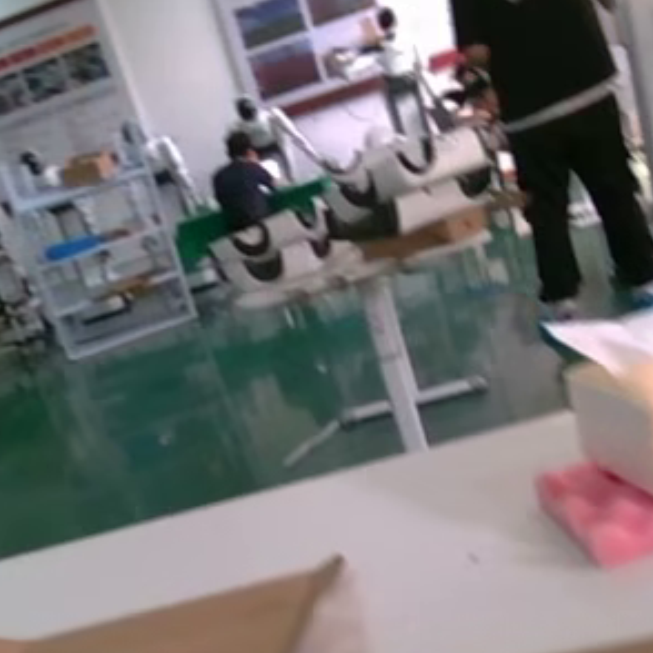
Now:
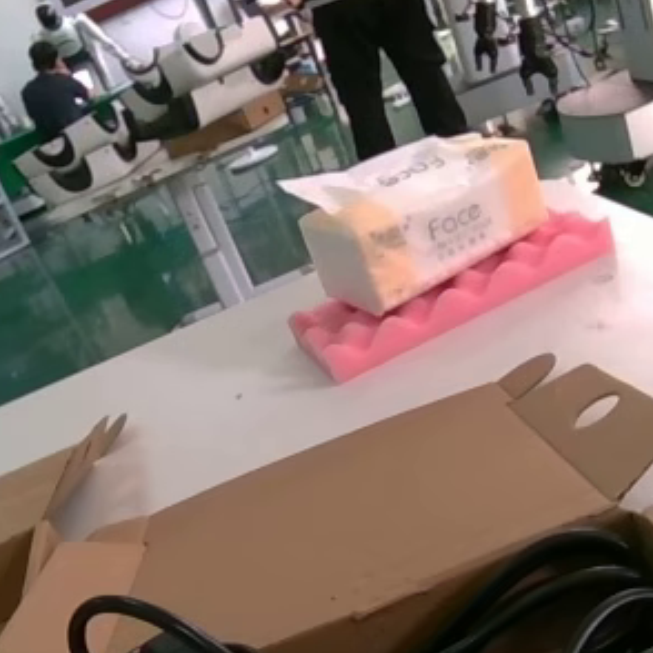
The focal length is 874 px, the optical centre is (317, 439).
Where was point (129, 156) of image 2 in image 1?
[323, 253]
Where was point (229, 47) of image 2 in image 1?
[441, 159]
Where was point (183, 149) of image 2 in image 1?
[378, 253]
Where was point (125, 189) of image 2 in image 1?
[316, 286]
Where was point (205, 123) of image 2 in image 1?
[406, 230]
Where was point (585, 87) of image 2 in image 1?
out of view
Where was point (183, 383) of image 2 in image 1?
[403, 526]
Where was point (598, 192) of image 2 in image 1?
out of view
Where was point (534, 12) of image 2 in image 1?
out of view
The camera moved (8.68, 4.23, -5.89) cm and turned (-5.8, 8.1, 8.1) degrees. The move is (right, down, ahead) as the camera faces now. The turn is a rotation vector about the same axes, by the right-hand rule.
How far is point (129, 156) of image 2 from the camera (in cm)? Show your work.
In image 1: (323, 253)
Lens distortion: small
Without the rotation = (323, 253) rotated by (5.8, -8.1, -8.1) degrees = (164, 166)
Disparity in x = 164 − 129 = 35 px
Pixels from centre = 164 − 317 = -153 px
Depth = (focal length × move right − pixels from centre × move ahead) / disparity = (874 × 8.68 − (-153) × (-5.89)) / 35 = (7586.32 − 901.17) / 35 = 6685.15 / 35 = 191.0 cm
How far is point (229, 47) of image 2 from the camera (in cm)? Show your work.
In image 1: (441, 159)
Lens distortion: small
Without the rotation = (441, 159) rotated by (5.8, -8.1, -8.1) degrees = (271, 54)
Disparity in x = 271 − 229 = 42 px
Pixels from centre = 271 − 317 = -46 px
Depth = (focal length × move right − pixels from centre × move ahead) / disparity = (874 × 8.68 − (-46) × (-5.89)) / 42 = (7586.32 − 270.94) / 42 = 7315.38 / 42 = 174.2 cm
